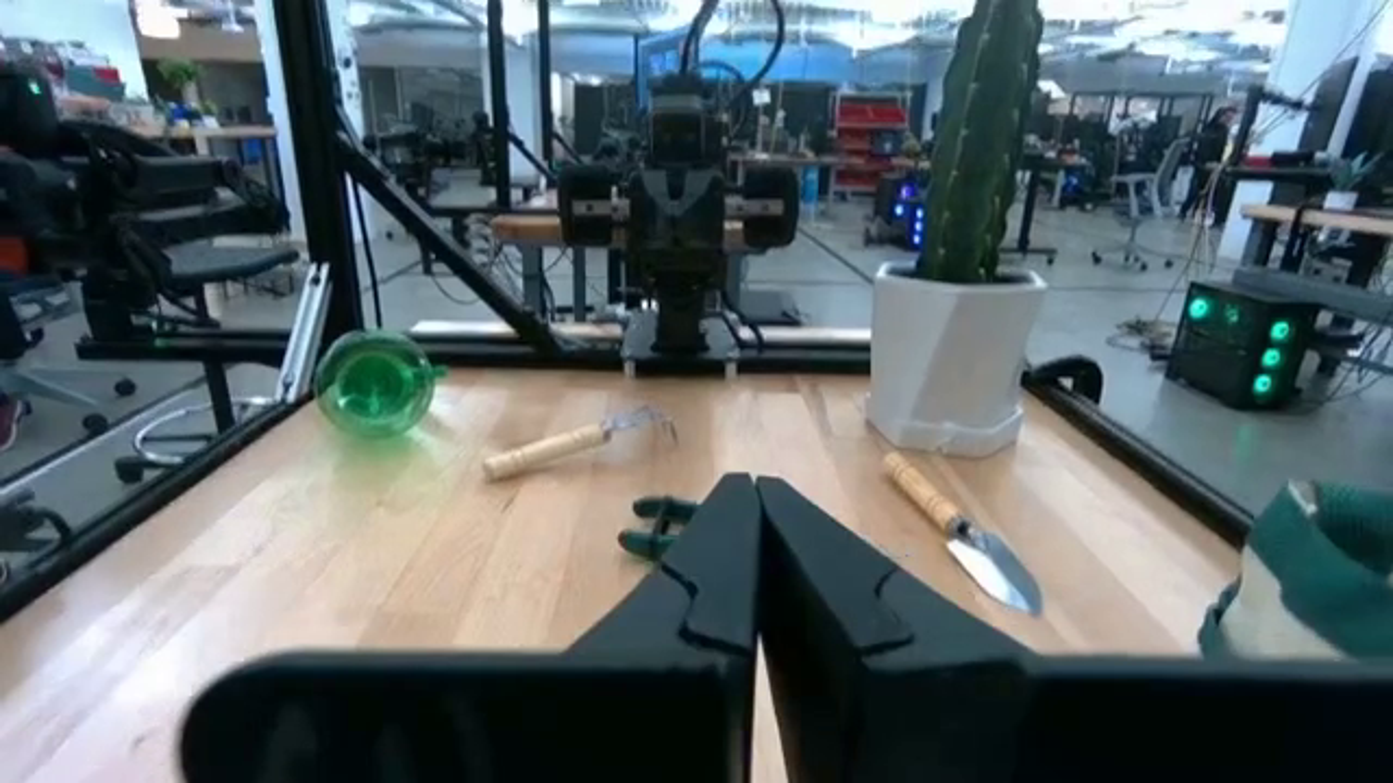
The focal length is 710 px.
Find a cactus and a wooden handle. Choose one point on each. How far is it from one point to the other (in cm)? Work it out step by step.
Cactus: at (989, 83), depth ≈ 51.6 cm
Wooden handle: at (582, 438), depth ≈ 55.0 cm
Gap across the image ≈ 40.2 cm
Depth gap = 55.0 − 51.6 = 3.4 cm
Total distance = √(gap across the image² + depth gap²) = √(40.2² + 3.4²) = 40.3 cm
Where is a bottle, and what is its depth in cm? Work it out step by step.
Location: (375, 373)
Edges: (329, 353), (423, 416)
Apparent size = √((423 − 329)² + (416 − 353)²) = 113 px
Real size ≈ 8.6 cm
Depth = focal length × real size ÷ apparent size = 710 × 8.6 ÷ 113 = 54.0 cm
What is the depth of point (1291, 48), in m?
3.84
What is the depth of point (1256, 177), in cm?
346.0
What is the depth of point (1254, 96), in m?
3.76
